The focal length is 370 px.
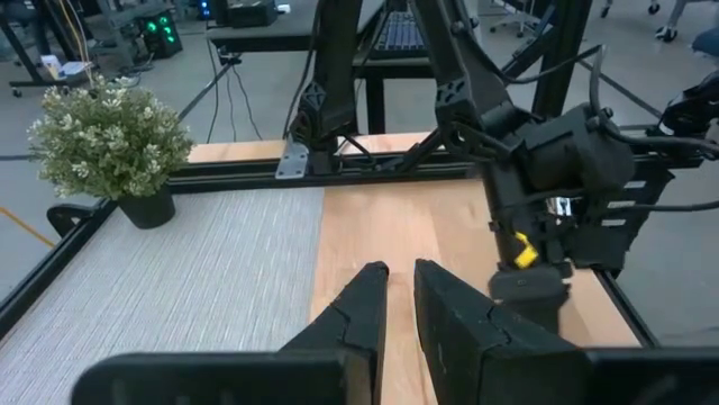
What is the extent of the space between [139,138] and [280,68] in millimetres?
3429

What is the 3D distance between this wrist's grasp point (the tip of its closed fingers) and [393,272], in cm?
36.4

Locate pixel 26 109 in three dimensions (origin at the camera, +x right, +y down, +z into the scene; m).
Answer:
(-2.994, -0.858, 3.211)

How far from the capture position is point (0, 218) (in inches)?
79.47

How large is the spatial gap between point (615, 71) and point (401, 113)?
1.879m

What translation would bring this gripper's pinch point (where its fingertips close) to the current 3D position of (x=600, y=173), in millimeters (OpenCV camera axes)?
(179, -45, 177)

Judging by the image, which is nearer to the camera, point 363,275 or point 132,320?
point 363,275

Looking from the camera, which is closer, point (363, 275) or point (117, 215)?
point (363, 275)

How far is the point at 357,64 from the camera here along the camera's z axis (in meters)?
0.930

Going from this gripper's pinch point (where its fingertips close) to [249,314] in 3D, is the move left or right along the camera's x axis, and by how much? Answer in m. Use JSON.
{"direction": "left", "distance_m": 0.143}

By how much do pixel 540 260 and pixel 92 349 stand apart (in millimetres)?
481

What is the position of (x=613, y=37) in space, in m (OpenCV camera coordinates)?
(2.543, -1.700, 3.636)

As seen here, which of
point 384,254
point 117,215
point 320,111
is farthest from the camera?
point 117,215

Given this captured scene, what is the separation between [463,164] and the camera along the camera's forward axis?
2.033 feet

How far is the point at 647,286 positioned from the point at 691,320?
159mm

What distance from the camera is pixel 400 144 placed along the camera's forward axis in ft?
2.292

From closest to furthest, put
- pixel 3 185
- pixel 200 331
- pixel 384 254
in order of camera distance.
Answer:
pixel 200 331 < pixel 384 254 < pixel 3 185

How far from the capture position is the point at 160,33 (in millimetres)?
4196

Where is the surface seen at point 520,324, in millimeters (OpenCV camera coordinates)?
(29, 21, 65)

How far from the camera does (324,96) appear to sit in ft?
1.749

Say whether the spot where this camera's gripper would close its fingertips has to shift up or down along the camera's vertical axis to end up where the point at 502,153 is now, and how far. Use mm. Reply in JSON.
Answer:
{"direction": "up", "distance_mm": 67}

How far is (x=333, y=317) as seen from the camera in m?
0.070

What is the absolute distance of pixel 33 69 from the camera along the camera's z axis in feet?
11.377

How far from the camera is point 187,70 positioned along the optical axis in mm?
3801

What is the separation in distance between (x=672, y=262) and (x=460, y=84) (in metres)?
1.631

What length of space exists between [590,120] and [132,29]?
5098 millimetres

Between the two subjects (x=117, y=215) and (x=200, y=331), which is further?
(x=117, y=215)
